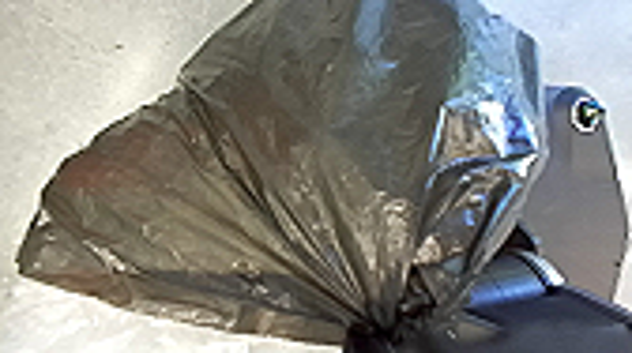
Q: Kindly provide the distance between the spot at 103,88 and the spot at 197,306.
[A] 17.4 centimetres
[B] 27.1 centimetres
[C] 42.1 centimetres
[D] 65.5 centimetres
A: [D] 65.5 centimetres
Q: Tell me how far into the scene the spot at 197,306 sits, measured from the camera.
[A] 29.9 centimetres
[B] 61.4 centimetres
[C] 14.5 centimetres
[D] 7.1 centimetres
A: [C] 14.5 centimetres
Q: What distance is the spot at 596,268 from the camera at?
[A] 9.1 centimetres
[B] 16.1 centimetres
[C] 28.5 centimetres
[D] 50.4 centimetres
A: [D] 50.4 centimetres
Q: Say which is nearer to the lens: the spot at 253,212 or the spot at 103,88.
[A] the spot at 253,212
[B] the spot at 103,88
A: [A] the spot at 253,212
